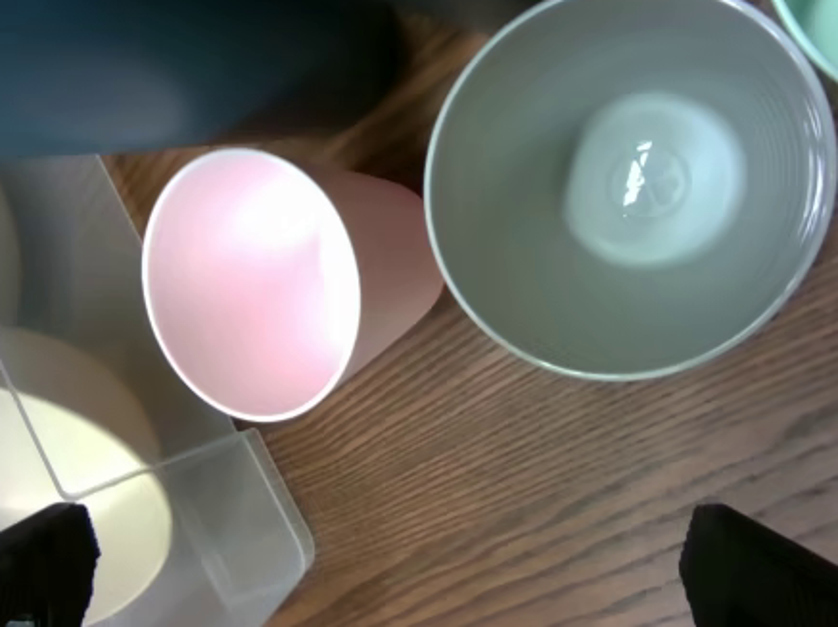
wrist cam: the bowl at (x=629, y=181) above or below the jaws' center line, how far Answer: Up: 3 cm
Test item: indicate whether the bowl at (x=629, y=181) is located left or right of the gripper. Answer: Right
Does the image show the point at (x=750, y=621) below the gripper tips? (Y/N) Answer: Y
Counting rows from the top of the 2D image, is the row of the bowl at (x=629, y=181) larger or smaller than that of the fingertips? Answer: Smaller
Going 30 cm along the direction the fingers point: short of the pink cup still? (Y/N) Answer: N
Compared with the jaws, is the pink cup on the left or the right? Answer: Left
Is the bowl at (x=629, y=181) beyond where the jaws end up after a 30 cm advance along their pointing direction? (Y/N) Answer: N
